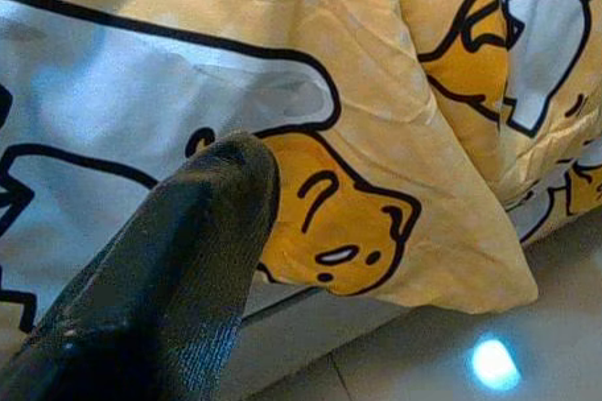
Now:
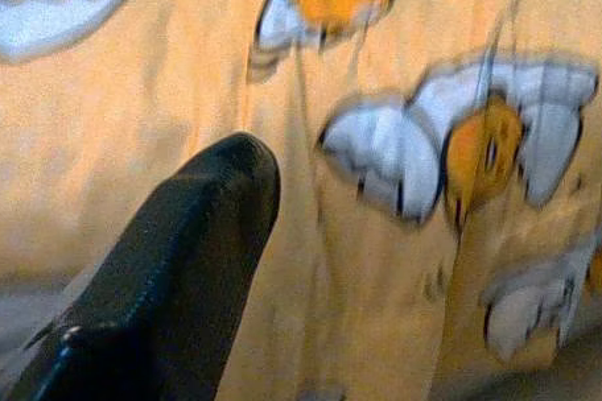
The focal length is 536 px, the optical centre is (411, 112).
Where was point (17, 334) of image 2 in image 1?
out of view
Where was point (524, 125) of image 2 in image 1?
[514, 20]
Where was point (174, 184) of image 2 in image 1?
on the gripper
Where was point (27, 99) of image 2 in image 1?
out of view
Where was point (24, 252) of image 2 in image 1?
out of view
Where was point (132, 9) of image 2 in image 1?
out of view
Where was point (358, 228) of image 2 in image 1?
hidden
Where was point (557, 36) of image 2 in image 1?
out of view
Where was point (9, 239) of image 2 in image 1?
out of view
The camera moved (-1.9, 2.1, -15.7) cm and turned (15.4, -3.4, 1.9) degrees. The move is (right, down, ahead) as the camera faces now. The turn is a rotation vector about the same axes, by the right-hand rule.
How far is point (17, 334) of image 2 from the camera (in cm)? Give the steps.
In image 1: out of view, so can't triangulate
Depth by eye ≈ 37.3 cm
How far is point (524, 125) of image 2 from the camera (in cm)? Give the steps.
In image 1: (514, 20)
Lens distortion: small
Without the rotation = (514, 20) rotated by (-15.4, 3.4, -1.9) degrees = (546, 161)
Parallax in y = 161 - 125 = 36 px
Pixels from centre = 161 - 112 = 49 px
Depth = (focal length · move down - pixels from centre · move ahead) / parallax = (536 · 2.1 - 49 · (-15.7)) / 36 = (1125.6 - (-769.3)) / 36 = 1894.9 / 36 = 52.6 cm
